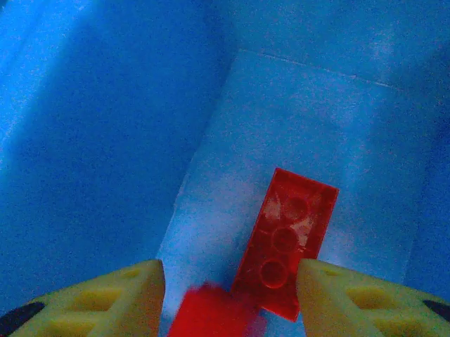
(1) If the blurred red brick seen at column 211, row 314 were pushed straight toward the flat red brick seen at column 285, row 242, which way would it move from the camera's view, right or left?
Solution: right
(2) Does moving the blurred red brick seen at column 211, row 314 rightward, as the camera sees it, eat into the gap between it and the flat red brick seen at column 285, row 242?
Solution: yes
